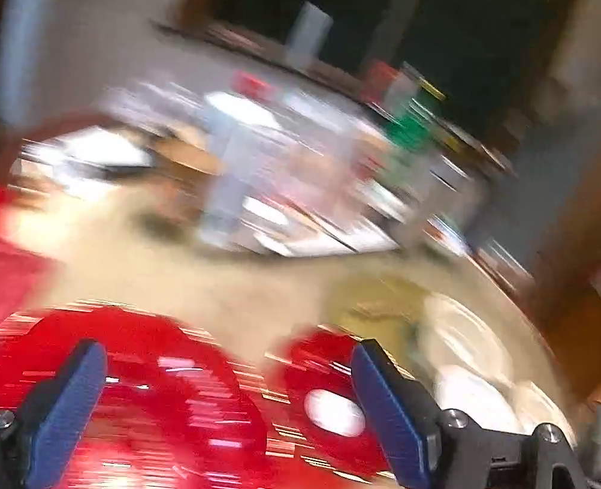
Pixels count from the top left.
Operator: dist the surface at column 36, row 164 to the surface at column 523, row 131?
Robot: 209.8 centimeters
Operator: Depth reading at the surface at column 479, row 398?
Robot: 37.4 centimeters
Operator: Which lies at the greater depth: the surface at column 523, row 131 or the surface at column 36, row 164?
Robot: The surface at column 523, row 131
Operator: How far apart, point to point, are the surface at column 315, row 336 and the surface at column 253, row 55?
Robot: 138.2 centimeters
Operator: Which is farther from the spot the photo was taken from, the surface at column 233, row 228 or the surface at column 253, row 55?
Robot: The surface at column 253, row 55
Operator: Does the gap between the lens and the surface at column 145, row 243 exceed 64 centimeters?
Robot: No
